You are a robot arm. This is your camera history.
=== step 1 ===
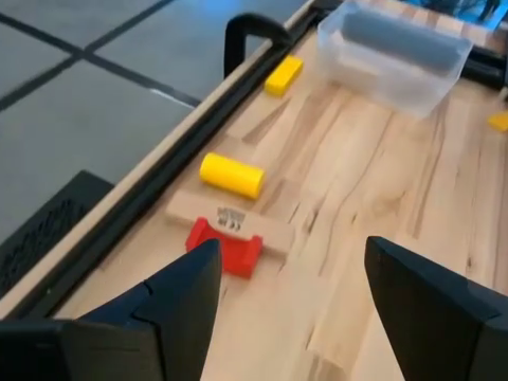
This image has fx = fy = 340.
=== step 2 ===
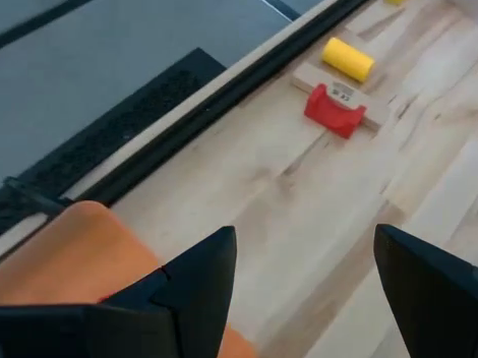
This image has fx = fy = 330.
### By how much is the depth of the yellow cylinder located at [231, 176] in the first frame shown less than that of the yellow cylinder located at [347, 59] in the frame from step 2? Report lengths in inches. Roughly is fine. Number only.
2

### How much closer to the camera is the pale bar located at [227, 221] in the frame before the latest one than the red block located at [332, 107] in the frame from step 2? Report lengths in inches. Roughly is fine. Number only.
2

